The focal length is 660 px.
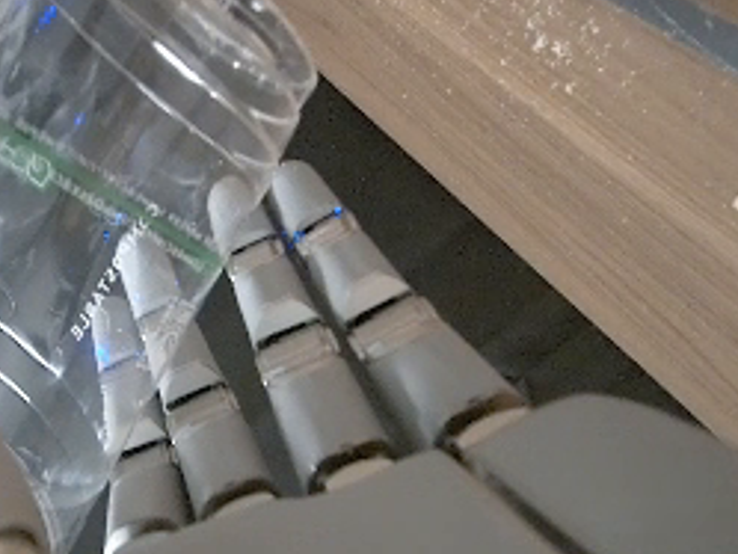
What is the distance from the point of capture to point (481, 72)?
392 mm

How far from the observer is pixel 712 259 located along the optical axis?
34.4cm

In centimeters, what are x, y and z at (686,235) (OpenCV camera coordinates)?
(12.4, -1.4, 34.8)

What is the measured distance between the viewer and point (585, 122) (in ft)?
1.14

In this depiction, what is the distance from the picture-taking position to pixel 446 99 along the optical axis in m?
0.45

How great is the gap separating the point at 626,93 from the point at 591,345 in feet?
0.75

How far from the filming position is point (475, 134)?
0.45m

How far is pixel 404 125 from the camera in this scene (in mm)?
538

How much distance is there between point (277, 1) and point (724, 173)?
38.3 cm

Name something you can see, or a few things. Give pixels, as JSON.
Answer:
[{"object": "empty cup", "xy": [63, 158]}]

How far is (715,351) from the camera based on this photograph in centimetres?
39.7

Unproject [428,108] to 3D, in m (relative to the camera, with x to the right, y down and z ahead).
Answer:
(0.030, -0.100, 0.480)

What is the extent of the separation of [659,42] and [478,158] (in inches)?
7.68

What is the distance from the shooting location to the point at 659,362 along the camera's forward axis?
45.7cm
